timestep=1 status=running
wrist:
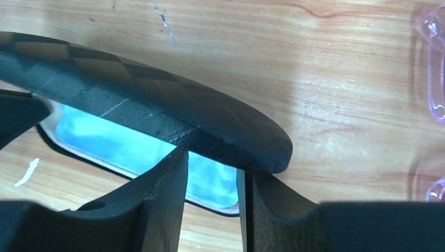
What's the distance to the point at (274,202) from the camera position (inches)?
Approx. 3.0 in
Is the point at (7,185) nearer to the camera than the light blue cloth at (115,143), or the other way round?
The light blue cloth at (115,143)
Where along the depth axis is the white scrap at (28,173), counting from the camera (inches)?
Approx. 8.8 in
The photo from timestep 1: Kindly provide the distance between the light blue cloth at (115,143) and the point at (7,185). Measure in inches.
Approx. 4.4 in
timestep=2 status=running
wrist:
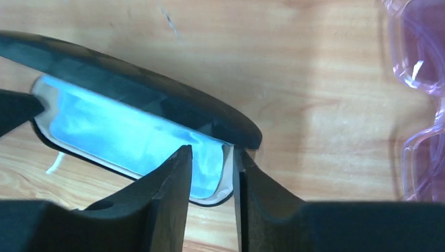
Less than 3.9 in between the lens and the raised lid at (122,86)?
No
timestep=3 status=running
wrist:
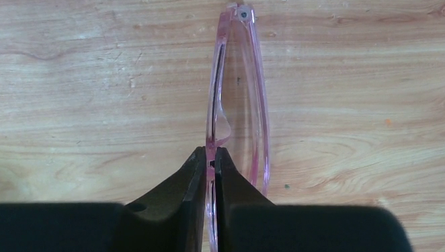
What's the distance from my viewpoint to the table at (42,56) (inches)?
Approx. 5.6 in
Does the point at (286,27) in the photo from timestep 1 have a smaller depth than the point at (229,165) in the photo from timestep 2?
Yes
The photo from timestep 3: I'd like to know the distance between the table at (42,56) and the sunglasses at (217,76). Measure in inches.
Approx. 3.5 in
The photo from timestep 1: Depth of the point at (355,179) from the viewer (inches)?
Approx. 6.9 in
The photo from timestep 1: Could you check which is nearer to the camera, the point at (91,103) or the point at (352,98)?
The point at (91,103)
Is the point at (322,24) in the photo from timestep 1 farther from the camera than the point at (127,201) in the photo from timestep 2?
Yes
